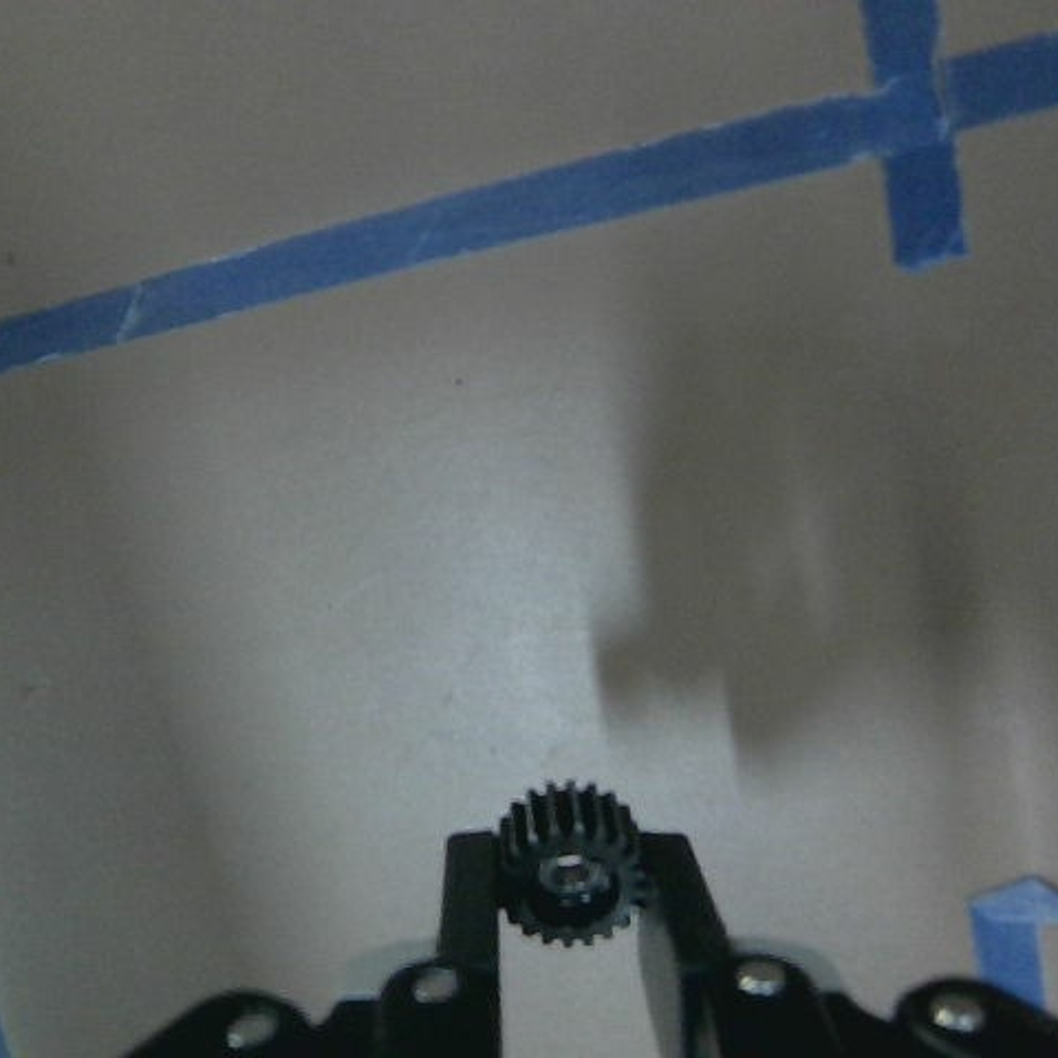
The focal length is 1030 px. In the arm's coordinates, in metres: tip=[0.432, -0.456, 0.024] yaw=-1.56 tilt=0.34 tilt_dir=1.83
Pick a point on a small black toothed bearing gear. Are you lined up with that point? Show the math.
Small black toothed bearing gear: at (571, 871)
Going straight down, the gripper lands at: (567, 898)
Error right in the image ≈ 0.004 m
Error up in the image ≈ 0.012 m
Image right, in the arm's axes = (cos(yaw), sin(yaw)) = (cos(-1.56), sin(-1.56)) = (0.011, -1.000)
Image up, in the arm's axes = (-sin(yaw), cos(yaw)) = (1.000, 0.011)
Move = error right × image right + error up × image up = 0.004 × (0.011, -1.000) + 0.012 × (1.000, 0.011) = (0.012, -0.004) m
New position = tip + move = (0.432, -0.456) + (0.012, -0.004) = (0.444, -0.460) m
Distance to move = √(0.012² + (-0.004)²) = 0.013 m
Lined up (within 0.02 m)? 0.013 < 0.02, so yes
